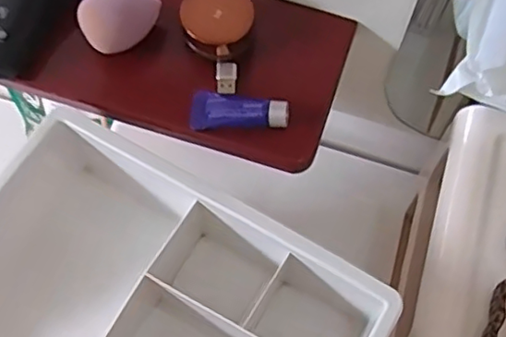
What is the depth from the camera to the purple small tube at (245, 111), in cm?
41.5
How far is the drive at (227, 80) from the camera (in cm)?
42.7
